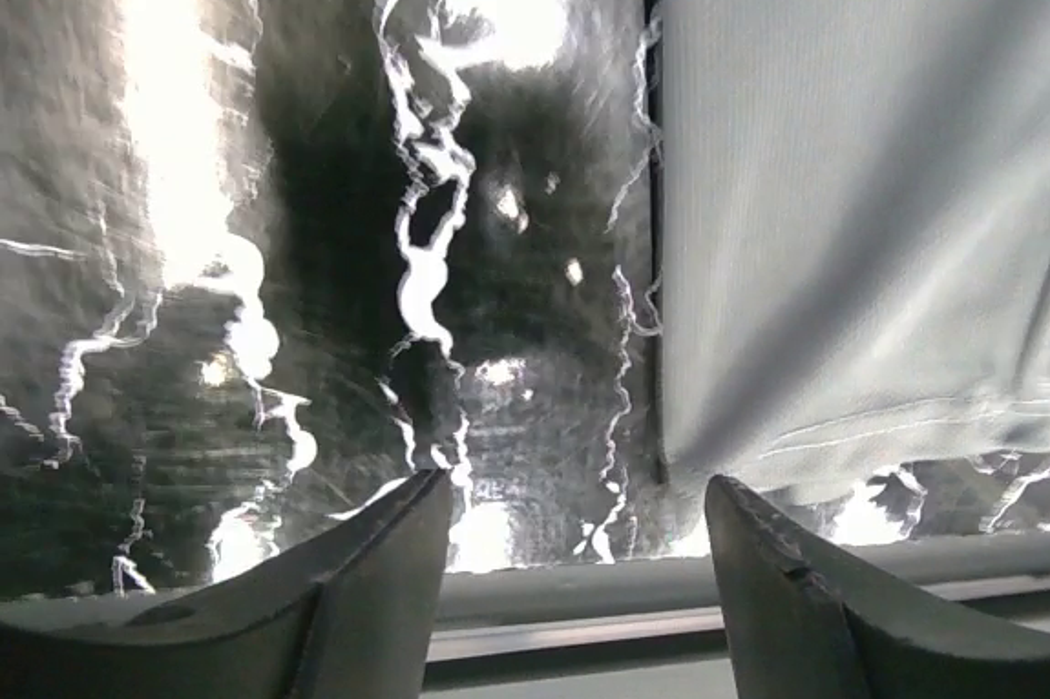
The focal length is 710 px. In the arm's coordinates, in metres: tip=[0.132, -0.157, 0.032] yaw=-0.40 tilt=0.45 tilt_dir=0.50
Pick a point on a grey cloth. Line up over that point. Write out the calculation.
Grey cloth: pixel (915, 176)
Spot straight below the gripper: (552, 439)
Error right in the image ≈ 0.083 m
Error up in the image ≈ 0.057 m
Image right, in the arm's axes = (cos(yaw), sin(yaw)) = (cos(-0.40), sin(-0.40)) = (0.921, -0.389)
Image up, in the arm's axes = (-sin(yaw), cos(yaw)) = (0.389, 0.921)
Move = error right × image right + error up × image up = 0.083 × (0.921, -0.389) + 0.057 × (0.389, 0.921) = (0.099, 0.020) m
Goal = tip + move = (0.132, -0.157) + (0.099, 0.020) = (0.231, -0.137) m
Length of the move = √(0.099² + 0.020²) = 0.101 m
Already lined up (within 0.02 m)? 0.101 ≥ 0.02, so no
